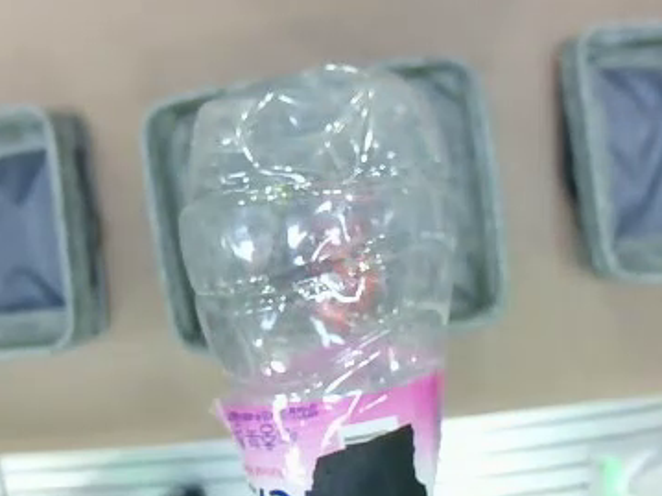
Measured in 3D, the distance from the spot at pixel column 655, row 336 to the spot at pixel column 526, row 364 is 13.7 cm.
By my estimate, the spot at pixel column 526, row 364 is 62.3 cm from the camera.
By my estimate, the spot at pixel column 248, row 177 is 10.2 cm from the camera.
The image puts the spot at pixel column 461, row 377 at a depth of 62.7 cm.
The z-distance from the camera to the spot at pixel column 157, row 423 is 64.4 cm.
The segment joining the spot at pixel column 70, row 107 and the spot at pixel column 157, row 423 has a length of 32.8 cm.
